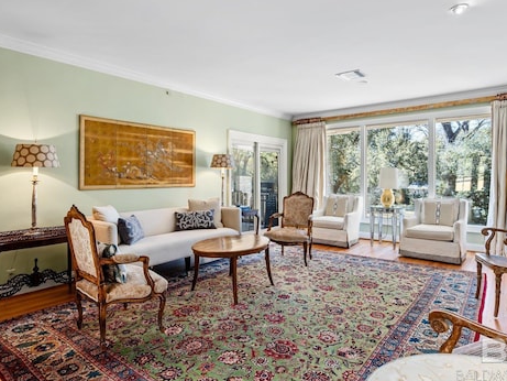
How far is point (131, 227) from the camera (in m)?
3.729
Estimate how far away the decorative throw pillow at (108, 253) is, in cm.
249.4
